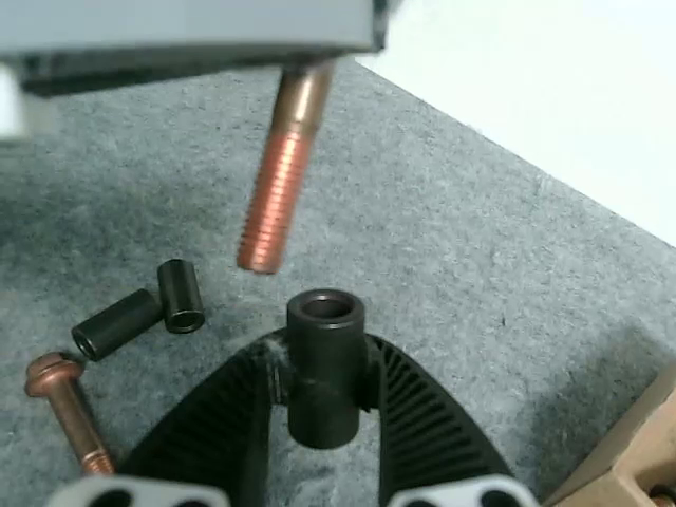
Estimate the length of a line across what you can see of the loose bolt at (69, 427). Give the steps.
Actual size ~ 4.9 cm
Endpoints: (47, 354), (83, 472)
Apparent size = sqrt((83 - 47)**2 + (472 - 354)**2) = 123 px
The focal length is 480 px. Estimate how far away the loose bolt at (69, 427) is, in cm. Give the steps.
Depth = focal length * actual size / apparent size = 480 * 4.9 / 123 = 19.1 cm
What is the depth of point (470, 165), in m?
0.41
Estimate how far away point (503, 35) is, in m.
0.42
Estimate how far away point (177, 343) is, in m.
0.22
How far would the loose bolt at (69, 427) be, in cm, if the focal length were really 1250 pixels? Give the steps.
Depth = focal length * actual size / apparent size = 1250 * 4.9 / 123 = 49.8 cm
